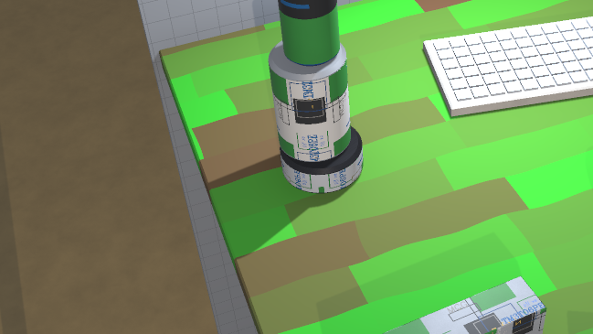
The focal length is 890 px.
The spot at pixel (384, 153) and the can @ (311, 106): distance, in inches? 5.5in
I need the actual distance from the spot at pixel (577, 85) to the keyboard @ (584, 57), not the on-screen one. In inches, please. 2.0in
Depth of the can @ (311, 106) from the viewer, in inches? 33.0in
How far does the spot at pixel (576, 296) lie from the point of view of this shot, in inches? 31.0in
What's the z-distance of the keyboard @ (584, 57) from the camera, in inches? 39.7in
